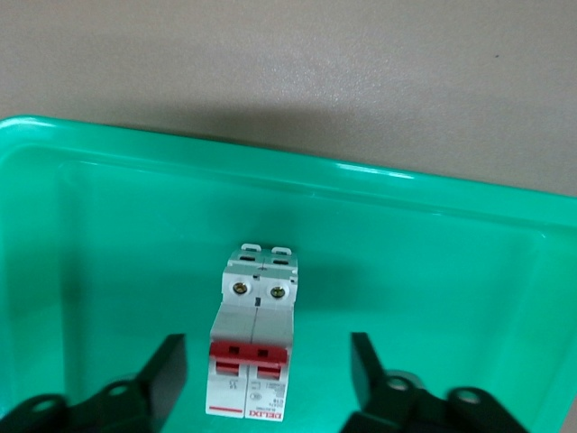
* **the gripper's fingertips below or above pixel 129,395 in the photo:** above
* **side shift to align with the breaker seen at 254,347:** left: 0.4 cm
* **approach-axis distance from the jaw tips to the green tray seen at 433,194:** 1.3 cm
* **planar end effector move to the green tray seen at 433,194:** right: 8.0 cm, up: 7.0 cm
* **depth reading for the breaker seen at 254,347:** 14.5 cm
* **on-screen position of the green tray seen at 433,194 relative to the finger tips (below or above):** above
